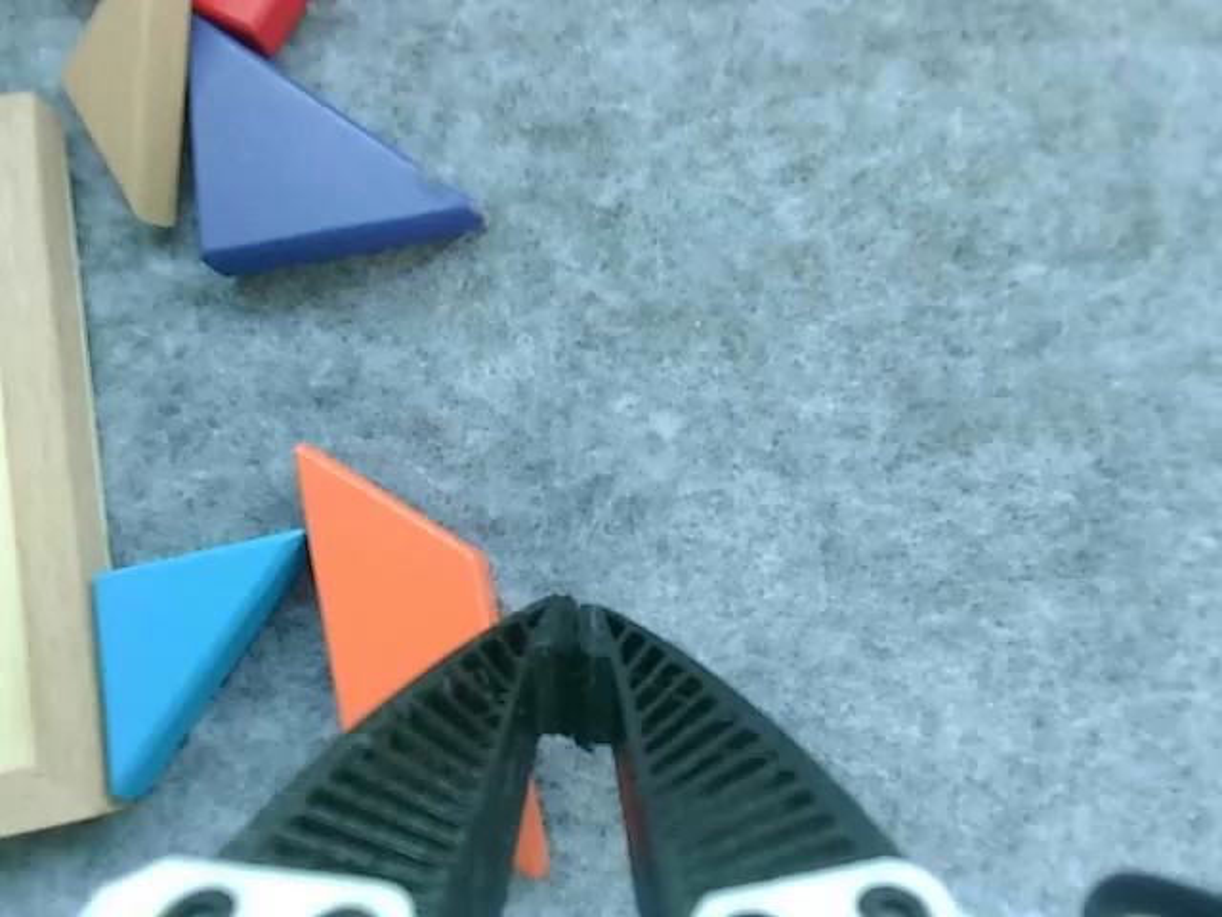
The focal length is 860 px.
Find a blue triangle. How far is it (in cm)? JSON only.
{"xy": [174, 640], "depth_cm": 12.9}
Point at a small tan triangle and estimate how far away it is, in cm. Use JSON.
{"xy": [134, 79], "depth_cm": 14.4}
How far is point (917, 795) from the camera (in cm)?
13.1
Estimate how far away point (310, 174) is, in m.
0.147
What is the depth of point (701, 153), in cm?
14.9
